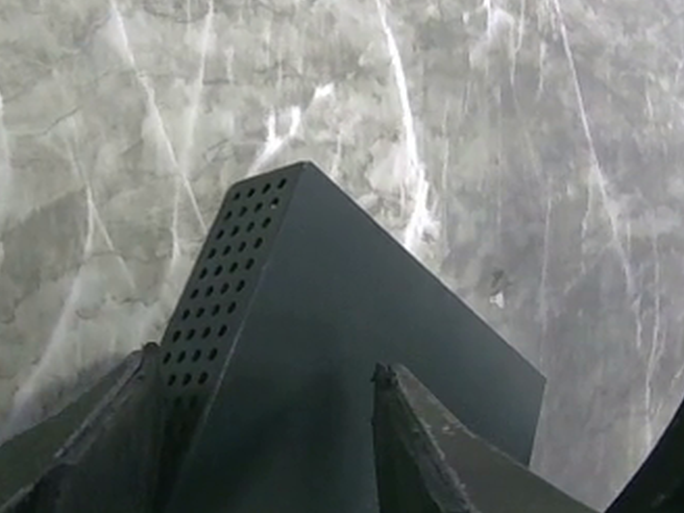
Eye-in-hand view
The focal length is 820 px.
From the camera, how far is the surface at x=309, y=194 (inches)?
Estimated at 7.0 inches.
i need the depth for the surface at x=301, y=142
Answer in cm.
The depth is 20.5 centimetres.
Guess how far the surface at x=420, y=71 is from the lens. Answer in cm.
About 24.6 centimetres from the camera.
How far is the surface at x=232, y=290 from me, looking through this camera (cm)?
Looks like 16.4 centimetres.
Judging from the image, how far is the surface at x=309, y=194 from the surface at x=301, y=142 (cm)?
About 3.2 centimetres apart.
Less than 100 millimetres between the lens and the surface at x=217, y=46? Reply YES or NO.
NO
